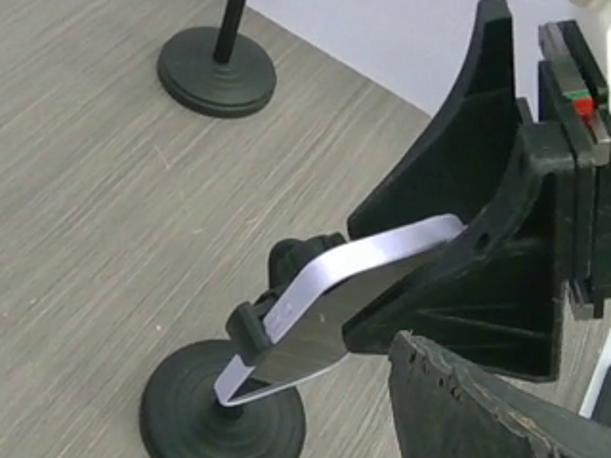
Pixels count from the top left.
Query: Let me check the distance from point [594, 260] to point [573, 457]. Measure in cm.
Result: 19.7 cm
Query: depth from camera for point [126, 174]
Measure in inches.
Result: 23.9 in
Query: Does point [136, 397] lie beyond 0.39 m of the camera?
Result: yes
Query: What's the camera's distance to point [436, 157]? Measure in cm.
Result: 32.9 cm
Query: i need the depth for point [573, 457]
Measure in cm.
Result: 8.7 cm
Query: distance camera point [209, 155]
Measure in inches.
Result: 25.5 in
